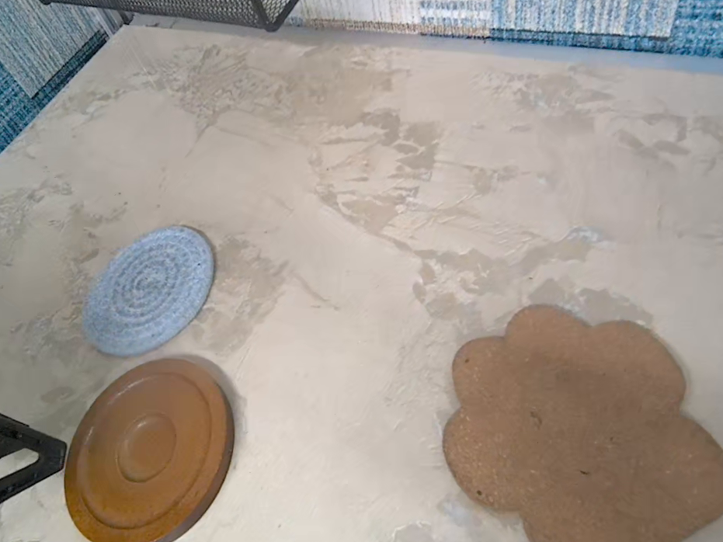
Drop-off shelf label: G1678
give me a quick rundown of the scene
A mottled beige surface has a few flat pieces lying on it, including a grey-blue coiled disc, a glossy brown round piece and a tan scalloped piece. Blue and white patterned material and part of a black mesh item show along the top edge. A black gripper finger pokes in at the left.
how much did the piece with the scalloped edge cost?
can't tell from the photo
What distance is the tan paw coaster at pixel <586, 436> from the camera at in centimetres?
25.5 centimetres
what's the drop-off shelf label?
G1678
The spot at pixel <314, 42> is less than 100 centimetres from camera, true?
yes
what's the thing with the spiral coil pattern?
a woven coaster
